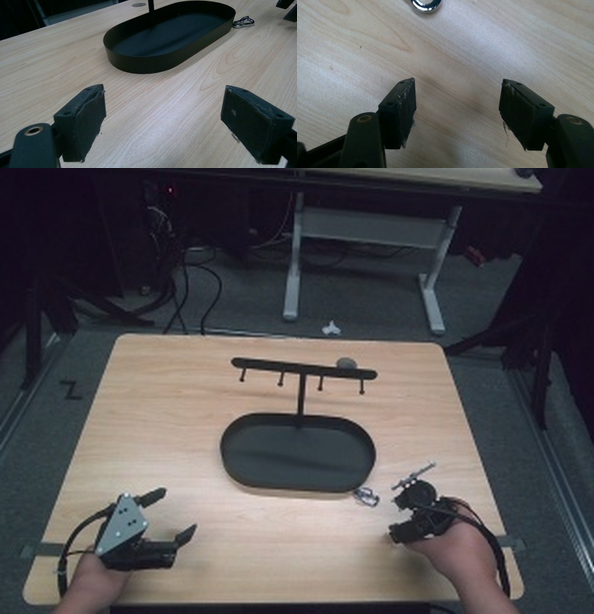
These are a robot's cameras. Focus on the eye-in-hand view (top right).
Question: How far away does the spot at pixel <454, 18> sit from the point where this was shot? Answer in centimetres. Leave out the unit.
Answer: 11.5

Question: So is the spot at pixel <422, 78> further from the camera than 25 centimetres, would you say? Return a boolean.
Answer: False

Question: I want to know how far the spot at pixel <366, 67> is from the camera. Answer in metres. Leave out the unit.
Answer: 0.109

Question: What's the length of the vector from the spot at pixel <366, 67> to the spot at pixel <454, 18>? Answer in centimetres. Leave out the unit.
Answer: 7.4

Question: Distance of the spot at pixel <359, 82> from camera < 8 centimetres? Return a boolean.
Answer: False

